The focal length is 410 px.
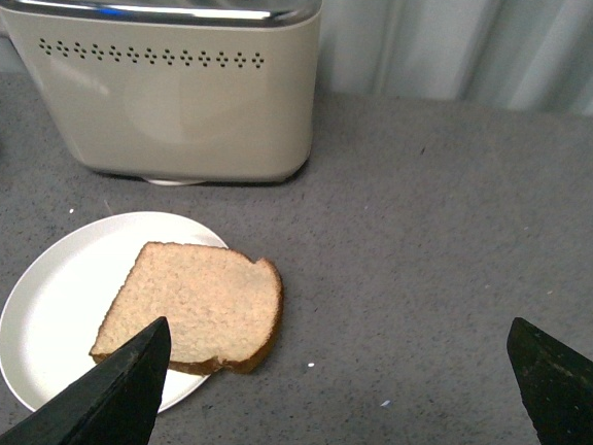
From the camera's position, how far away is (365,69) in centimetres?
56.3

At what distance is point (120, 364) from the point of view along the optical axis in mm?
79

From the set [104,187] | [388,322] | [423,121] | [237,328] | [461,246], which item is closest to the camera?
[237,328]

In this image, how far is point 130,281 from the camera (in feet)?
1.085

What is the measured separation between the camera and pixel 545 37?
19.37 inches

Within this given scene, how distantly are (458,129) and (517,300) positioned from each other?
241mm

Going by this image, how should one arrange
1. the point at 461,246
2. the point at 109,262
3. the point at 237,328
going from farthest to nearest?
1. the point at 461,246
2. the point at 109,262
3. the point at 237,328

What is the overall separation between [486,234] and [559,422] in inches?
13.76

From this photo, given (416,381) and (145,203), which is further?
(145,203)

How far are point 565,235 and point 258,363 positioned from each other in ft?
1.087

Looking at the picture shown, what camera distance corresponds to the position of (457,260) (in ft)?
1.247

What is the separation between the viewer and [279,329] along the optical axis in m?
0.329

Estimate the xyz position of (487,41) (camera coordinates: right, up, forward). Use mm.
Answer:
(241, 228, 520)

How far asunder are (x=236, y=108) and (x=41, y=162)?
0.248m

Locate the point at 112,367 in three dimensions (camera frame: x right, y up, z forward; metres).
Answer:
(-0.035, -0.028, 0.078)

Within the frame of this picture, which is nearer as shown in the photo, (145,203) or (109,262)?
(109,262)

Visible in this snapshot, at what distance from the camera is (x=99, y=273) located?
35.5 centimetres

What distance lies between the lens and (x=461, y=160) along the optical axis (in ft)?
1.547

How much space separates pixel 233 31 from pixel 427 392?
29.9 centimetres

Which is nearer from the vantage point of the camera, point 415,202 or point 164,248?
point 164,248

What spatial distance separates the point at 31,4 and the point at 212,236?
210 millimetres

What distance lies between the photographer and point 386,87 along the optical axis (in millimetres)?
594

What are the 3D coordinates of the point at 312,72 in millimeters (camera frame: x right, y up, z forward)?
(14, 127, 350)
